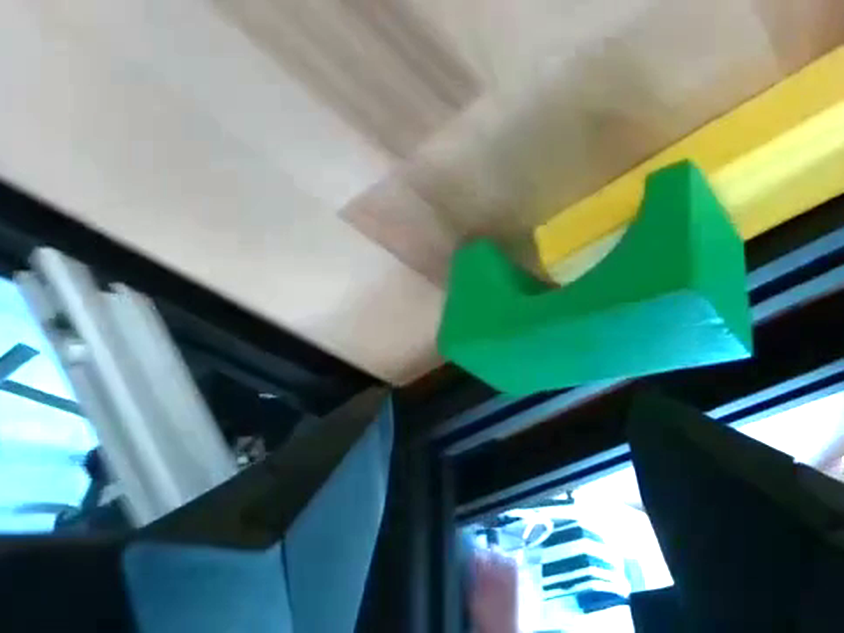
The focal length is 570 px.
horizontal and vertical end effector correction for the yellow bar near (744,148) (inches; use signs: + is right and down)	(+2, -2)
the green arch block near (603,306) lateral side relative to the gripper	right
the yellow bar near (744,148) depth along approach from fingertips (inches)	1
